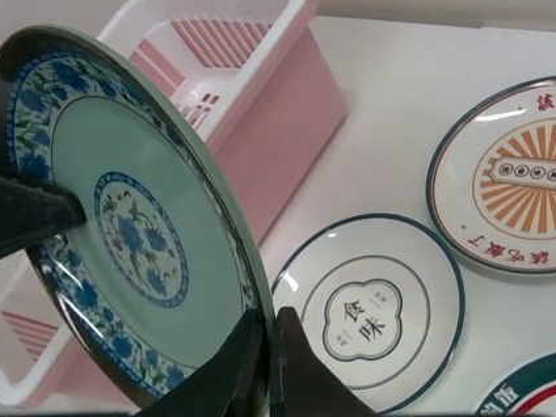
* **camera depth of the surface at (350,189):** 51 cm
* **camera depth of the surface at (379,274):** 44 cm
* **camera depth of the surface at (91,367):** 42 cm
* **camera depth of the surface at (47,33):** 15 cm
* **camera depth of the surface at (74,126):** 18 cm
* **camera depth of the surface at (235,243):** 14 cm
